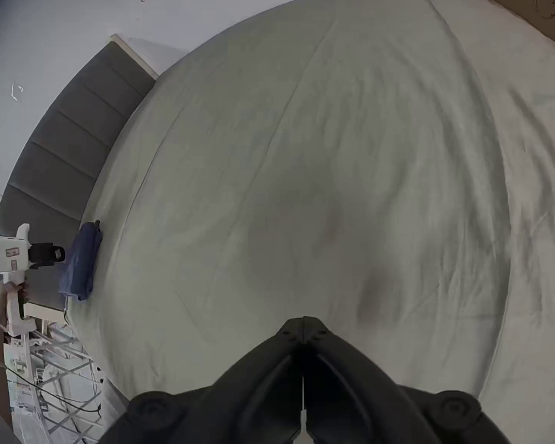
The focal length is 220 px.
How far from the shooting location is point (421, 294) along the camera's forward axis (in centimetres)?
11.2

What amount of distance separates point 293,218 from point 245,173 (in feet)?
0.264

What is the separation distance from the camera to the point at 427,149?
0.465 feet

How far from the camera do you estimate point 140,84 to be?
2.603 ft

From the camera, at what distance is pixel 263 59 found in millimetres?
329

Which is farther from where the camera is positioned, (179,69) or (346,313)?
(179,69)

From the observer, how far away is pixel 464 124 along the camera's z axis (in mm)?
131

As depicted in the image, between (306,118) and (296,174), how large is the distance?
0.074 m

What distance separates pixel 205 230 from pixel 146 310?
0.436 ft

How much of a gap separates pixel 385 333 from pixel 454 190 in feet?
0.371

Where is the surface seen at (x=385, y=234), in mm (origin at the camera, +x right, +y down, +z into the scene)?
(74, 8, 137)

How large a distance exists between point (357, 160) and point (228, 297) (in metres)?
0.160

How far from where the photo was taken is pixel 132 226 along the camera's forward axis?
1.021 ft

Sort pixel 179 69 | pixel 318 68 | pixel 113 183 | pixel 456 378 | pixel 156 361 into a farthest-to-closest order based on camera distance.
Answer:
pixel 179 69 → pixel 113 183 → pixel 318 68 → pixel 156 361 → pixel 456 378

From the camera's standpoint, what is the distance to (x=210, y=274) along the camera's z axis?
19.6 cm

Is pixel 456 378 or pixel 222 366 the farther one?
pixel 222 366

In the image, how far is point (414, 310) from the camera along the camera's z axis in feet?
0.362

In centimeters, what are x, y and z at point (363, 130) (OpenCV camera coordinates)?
(7.7, -8.5, 17.6)

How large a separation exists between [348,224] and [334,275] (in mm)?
39

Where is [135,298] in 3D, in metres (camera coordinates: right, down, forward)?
(-0.194, 0.100, 0.244)

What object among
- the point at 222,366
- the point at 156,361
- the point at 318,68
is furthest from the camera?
the point at 318,68

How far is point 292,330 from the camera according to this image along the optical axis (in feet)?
0.289

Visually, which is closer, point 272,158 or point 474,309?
point 474,309
